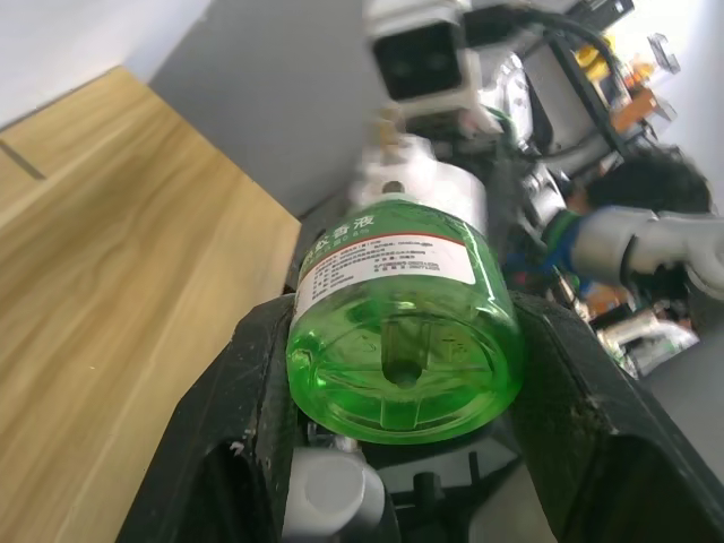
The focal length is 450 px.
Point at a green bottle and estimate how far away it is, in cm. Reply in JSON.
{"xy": [405, 345], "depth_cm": 7.4}
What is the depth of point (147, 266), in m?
0.390
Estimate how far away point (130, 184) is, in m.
0.424
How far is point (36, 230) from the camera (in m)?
0.328
